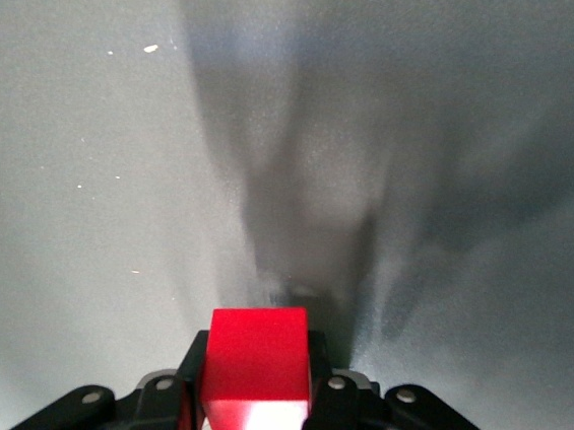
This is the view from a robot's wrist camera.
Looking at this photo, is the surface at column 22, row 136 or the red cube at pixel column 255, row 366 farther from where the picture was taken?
surface at column 22, row 136
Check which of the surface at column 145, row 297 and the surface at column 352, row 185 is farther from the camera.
surface at column 145, row 297
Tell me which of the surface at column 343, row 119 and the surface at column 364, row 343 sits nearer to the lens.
surface at column 343, row 119
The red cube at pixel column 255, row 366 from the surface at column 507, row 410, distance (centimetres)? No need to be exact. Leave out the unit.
16
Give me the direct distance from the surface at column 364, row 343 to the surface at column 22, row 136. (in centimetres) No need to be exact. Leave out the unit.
18
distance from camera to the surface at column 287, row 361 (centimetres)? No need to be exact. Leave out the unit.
13
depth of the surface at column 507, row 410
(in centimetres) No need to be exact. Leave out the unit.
21
